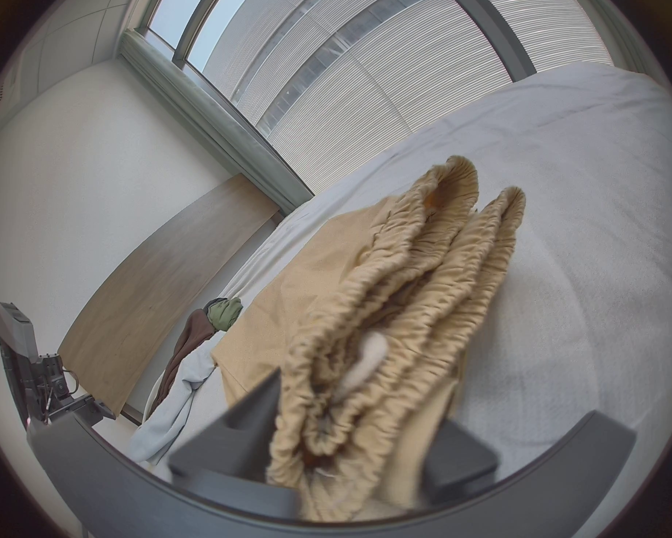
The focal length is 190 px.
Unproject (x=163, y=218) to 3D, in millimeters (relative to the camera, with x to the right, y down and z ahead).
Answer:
(-949, -278, 789)

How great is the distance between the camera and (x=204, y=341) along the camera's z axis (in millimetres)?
336

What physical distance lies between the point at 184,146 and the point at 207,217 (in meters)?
0.633

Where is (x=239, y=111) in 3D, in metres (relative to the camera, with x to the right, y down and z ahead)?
(-0.659, -1.074, 0.964)

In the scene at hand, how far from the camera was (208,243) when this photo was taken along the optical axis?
0.896m

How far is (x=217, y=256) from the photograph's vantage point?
912 mm

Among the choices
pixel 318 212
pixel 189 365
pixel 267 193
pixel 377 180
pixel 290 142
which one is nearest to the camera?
pixel 189 365

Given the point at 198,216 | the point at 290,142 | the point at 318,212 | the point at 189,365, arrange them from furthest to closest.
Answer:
the point at 290,142 → the point at 198,216 → the point at 318,212 → the point at 189,365

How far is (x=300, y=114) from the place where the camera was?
902 mm

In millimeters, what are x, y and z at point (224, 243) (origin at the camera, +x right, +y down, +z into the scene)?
(-624, -139, 958)

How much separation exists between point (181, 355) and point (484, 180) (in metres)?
0.603

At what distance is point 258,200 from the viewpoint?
119.1cm

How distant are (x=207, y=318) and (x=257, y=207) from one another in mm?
956

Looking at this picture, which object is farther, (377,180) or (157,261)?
(157,261)

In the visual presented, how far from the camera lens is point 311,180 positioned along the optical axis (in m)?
1.154

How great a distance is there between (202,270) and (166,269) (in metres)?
0.179

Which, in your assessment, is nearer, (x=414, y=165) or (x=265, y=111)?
(x=414, y=165)

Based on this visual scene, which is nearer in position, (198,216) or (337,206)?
(337,206)

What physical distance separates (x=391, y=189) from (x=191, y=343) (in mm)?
521

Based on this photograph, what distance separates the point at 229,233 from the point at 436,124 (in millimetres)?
1123

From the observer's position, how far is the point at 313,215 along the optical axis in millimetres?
658

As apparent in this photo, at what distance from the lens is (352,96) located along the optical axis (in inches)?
30.09

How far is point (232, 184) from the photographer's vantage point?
1.086m
